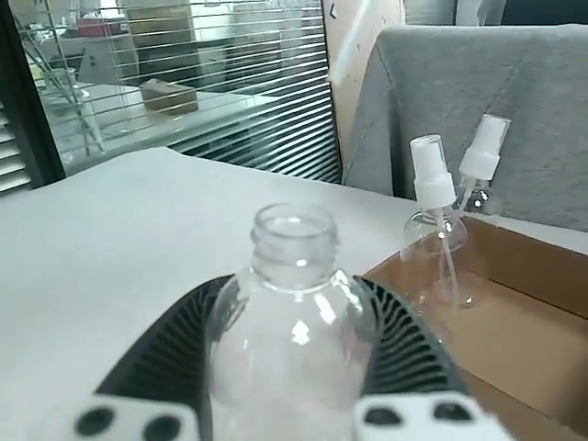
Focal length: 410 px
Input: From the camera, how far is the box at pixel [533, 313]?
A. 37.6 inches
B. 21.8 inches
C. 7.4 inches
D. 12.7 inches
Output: D. 12.7 inches
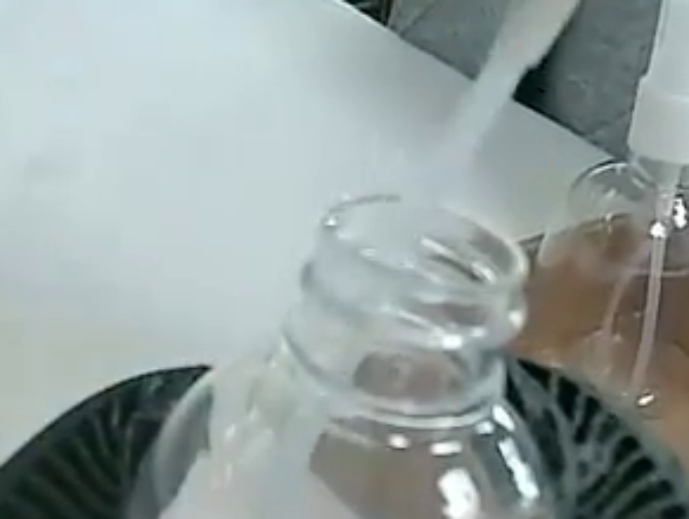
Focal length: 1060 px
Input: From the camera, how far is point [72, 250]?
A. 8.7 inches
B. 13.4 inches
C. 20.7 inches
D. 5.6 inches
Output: B. 13.4 inches
